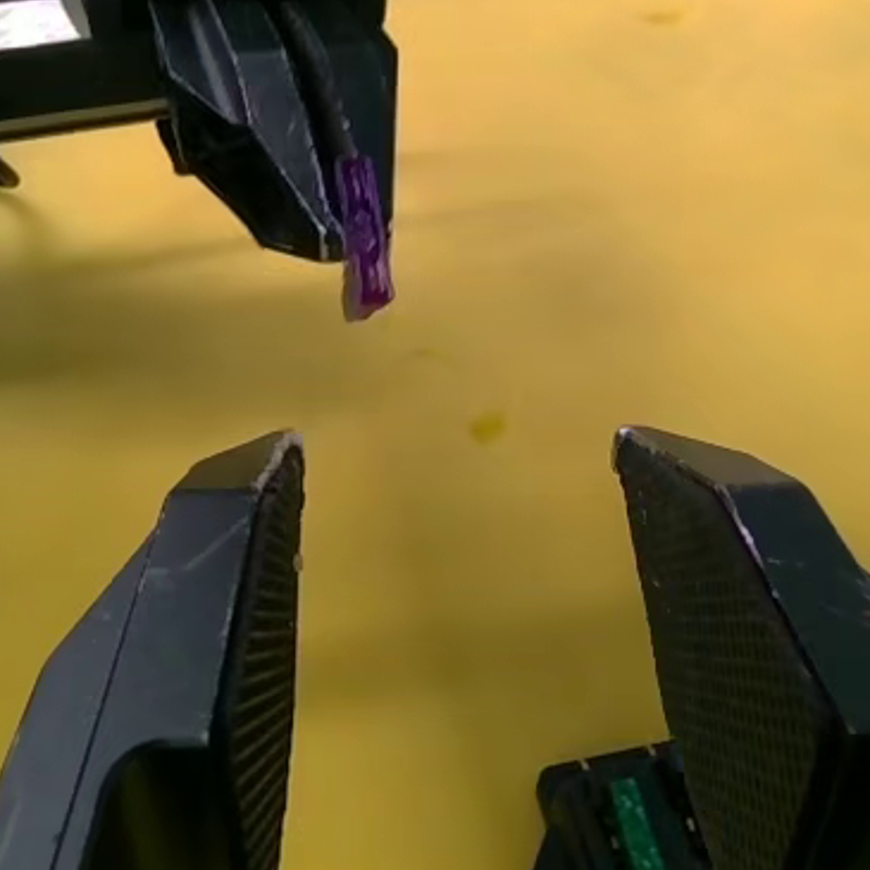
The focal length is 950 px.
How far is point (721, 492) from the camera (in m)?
0.077
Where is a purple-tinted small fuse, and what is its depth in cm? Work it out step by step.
Pixel: (365, 272)
Edge pixels: (360, 155), (370, 315)
Apparent span = sqrt((370 - 360)^2 + (315 - 155)^2) = 160 px
Real span ≈ 2.0 cm
Distance = focal length * real span / apparent span = 950 * 2.0 / 160 = 11.9 cm
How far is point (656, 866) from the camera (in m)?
0.170
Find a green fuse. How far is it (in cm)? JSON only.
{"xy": [647, 866], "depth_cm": 17.0}
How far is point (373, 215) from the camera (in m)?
0.115
